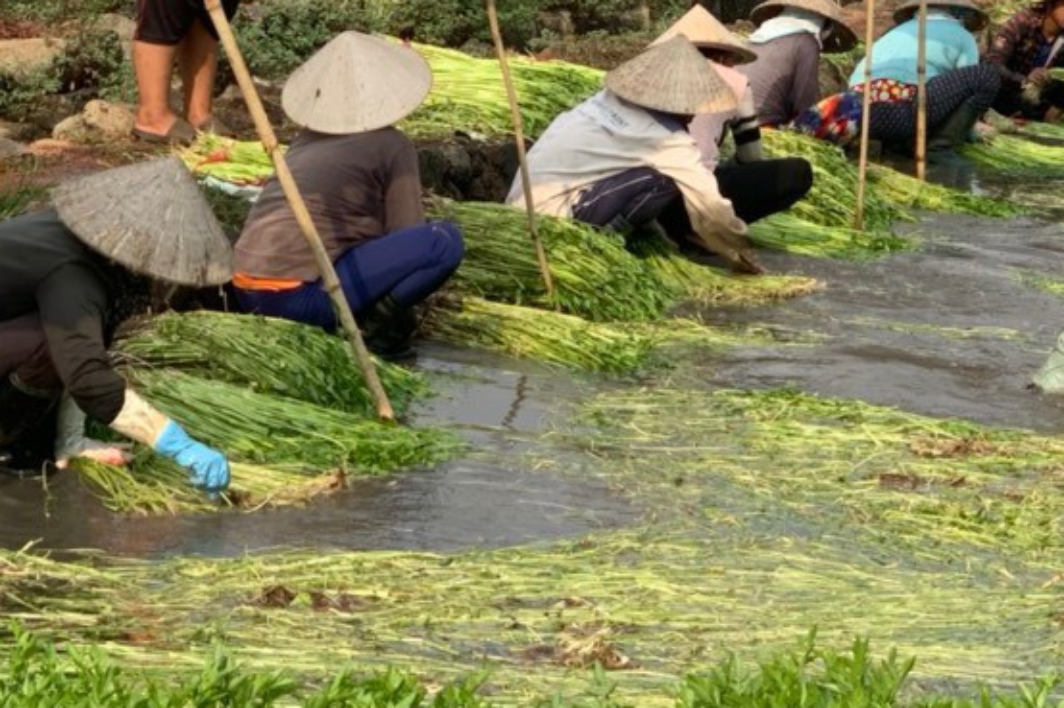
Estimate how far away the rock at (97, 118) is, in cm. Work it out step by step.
Edges: (53, 126), (133, 126)
True size ≈ 30.4 cm
Apparent size = 133 − 53 = 80 px
Focal length ≈ 2570 px
Distance = focal length × true size ÷ apparent size = 2570 × 30.4 ÷ 80 = 976.6 cm
